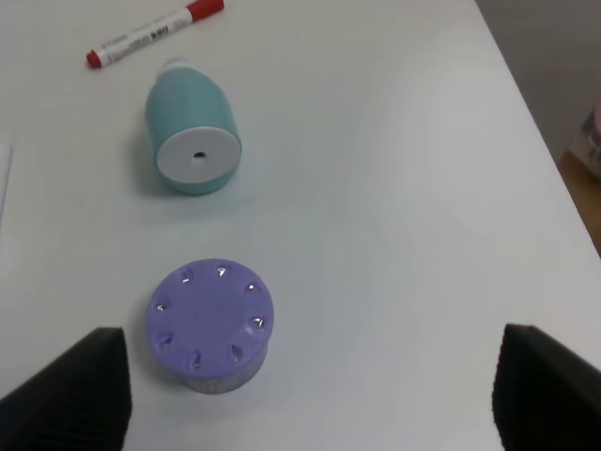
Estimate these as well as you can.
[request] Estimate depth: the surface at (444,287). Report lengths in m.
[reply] 0.41 m
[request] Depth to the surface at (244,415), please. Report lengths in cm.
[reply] 36 cm
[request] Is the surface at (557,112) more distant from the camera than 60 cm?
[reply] yes
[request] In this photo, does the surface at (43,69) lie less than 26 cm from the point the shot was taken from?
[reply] no
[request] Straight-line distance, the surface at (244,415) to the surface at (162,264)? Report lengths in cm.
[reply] 13 cm
